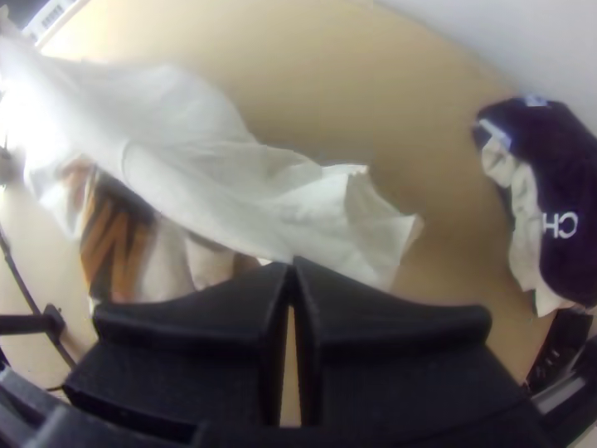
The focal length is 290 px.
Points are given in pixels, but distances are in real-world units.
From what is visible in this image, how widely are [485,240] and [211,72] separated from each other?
0.438 meters

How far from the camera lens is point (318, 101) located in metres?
0.340

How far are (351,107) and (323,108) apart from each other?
0.037 metres

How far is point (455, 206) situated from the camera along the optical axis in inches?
12.39

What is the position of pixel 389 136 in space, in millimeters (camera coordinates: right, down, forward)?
(114, -107, 331)

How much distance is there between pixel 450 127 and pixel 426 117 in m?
0.038

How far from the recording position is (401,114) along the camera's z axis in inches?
13.23

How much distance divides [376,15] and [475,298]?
17.96 inches

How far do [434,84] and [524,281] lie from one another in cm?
30.2

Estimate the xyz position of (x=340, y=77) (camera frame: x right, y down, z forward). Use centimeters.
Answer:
(5.8, -19.7, 34.7)

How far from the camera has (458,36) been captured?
420mm

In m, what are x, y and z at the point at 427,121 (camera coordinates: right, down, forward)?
(0.173, -0.132, 0.335)

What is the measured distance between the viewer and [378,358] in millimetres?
41

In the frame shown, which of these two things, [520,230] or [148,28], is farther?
[148,28]

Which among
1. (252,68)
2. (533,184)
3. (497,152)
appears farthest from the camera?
(252,68)

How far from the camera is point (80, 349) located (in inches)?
11.12

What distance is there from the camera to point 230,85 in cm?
34.6

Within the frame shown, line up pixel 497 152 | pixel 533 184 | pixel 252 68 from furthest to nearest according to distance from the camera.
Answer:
pixel 252 68
pixel 497 152
pixel 533 184

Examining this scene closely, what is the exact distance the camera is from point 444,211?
31.4cm

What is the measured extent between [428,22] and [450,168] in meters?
0.368

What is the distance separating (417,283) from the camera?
0.300 m

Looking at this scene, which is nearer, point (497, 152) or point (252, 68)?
point (497, 152)

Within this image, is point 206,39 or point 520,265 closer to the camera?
point 520,265
